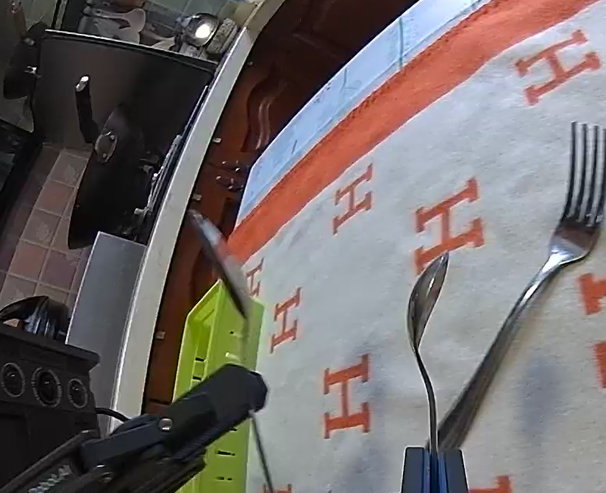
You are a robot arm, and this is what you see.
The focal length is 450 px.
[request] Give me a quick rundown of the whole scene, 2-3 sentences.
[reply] A gripper at the bottom holds a metal spoon over a cream cloth with orange H letters and an orange border, with a fork lying on the cloth. A lime-green slotted basket sits at the cloth's edge, and a dark robot arm or gripper reaches in at lower left with another metal utensil near its tip. Behind it on the left is a kitchen area with a dark wok and tiles.
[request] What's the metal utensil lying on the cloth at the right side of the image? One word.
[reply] Fork
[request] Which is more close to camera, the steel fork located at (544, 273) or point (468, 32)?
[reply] steel fork located at (544, 273)
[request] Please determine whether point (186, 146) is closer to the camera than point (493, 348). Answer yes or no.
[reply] no
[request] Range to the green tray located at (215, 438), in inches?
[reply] 6.2
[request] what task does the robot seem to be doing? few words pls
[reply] Sorting cutlery
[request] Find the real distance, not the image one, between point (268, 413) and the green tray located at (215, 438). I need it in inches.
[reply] 6.6
